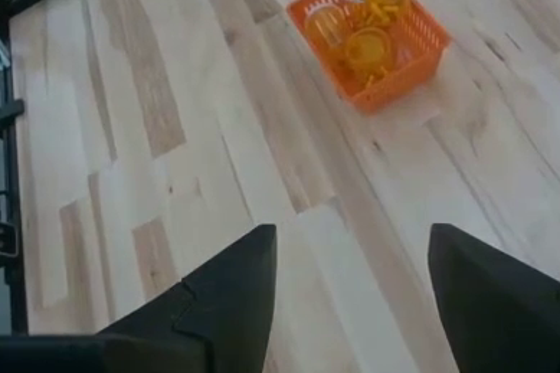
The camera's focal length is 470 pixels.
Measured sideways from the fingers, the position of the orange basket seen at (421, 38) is 10.3 cm to the right.
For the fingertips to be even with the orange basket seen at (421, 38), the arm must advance 39.9 cm.
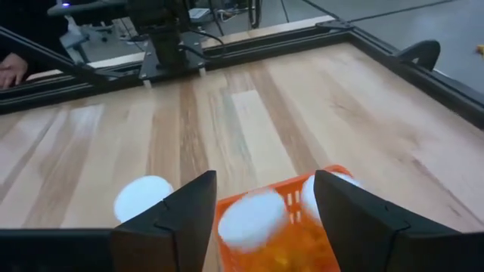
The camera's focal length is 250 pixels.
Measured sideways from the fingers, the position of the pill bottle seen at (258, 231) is 0.2 cm to the left.
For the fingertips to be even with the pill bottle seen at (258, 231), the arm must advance 1.5 cm.
